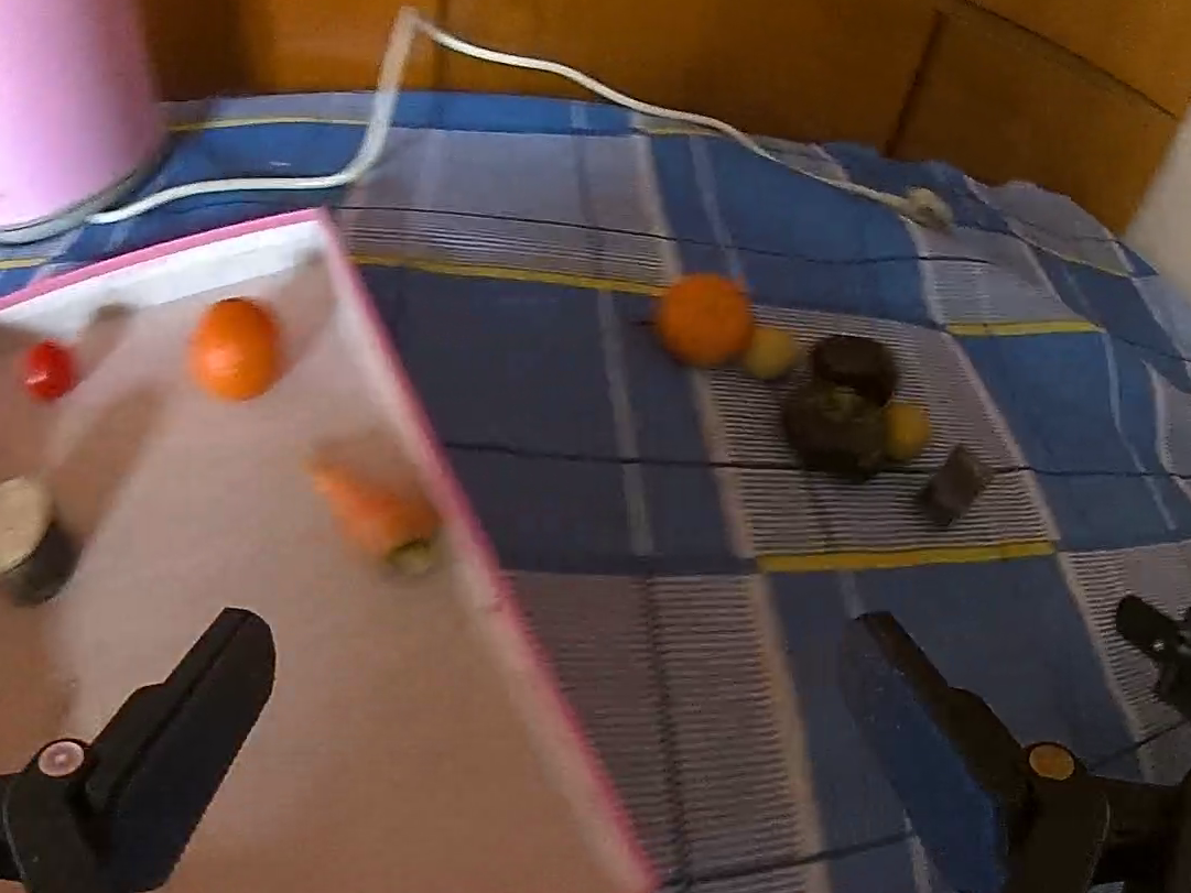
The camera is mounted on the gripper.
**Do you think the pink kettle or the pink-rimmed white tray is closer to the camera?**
The pink-rimmed white tray

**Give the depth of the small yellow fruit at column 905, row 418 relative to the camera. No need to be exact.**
11 inches

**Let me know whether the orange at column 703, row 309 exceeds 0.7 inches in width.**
Yes

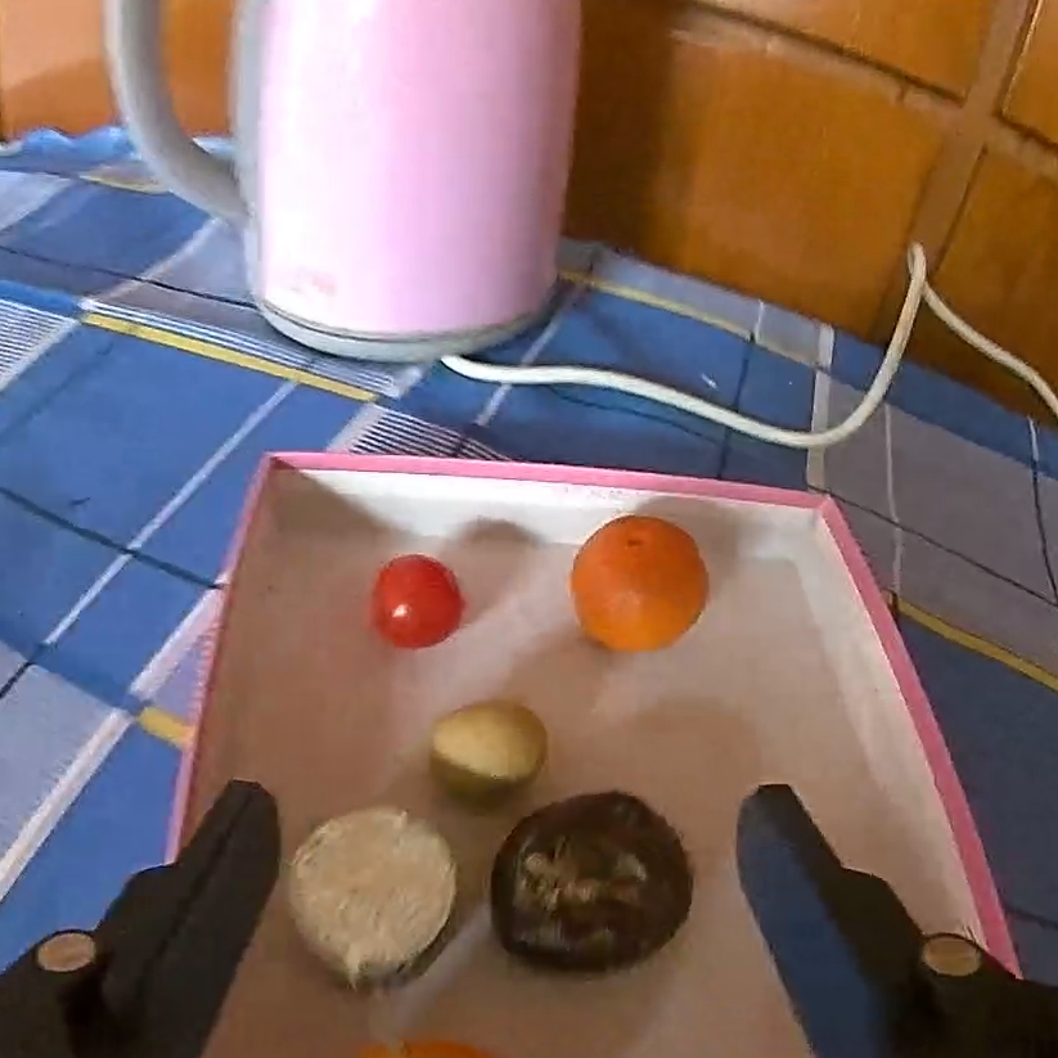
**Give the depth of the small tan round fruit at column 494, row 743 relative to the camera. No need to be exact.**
7 inches

